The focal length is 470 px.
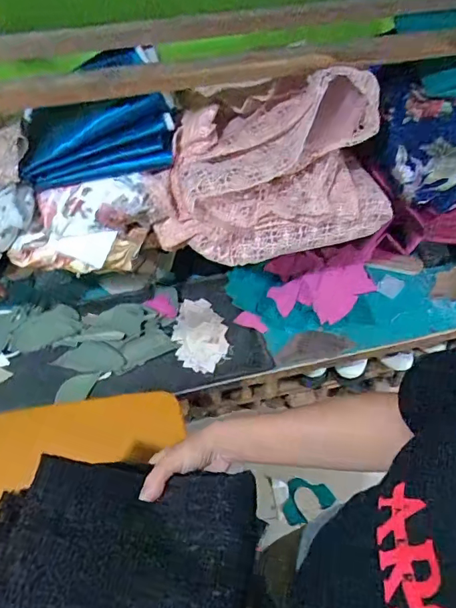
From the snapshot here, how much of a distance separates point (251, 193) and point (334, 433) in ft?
1.11

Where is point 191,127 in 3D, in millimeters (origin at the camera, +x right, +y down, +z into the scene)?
(-47, -229, 605)

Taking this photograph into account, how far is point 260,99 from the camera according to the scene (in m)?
0.61

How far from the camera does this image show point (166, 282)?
99.0cm

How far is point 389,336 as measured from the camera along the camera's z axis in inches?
35.18

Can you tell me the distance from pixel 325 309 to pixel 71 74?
0.59 meters

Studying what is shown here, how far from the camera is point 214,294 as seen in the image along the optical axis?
3.086ft

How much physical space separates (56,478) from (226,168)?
1.353 ft

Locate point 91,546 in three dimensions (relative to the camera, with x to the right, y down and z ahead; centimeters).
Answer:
(-12.1, 21.4, 41.3)

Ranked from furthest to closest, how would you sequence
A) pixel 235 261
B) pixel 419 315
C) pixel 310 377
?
pixel 310 377 > pixel 419 315 > pixel 235 261

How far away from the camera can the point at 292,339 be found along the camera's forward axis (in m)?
0.89

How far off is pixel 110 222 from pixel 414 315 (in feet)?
2.00

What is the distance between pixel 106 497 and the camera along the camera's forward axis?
0.44 meters

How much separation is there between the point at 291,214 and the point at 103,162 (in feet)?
0.83

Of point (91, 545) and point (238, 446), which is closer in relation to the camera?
point (91, 545)

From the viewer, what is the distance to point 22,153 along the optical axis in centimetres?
56.1

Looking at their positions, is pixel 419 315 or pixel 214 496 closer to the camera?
pixel 214 496

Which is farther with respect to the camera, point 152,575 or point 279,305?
point 279,305

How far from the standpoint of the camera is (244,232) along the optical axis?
2.098 ft

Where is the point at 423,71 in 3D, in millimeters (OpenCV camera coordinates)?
(254, -301, 606)

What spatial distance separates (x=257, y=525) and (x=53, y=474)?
0.653 ft

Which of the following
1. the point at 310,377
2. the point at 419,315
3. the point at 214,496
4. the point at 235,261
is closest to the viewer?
the point at 214,496

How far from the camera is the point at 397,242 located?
3.217ft
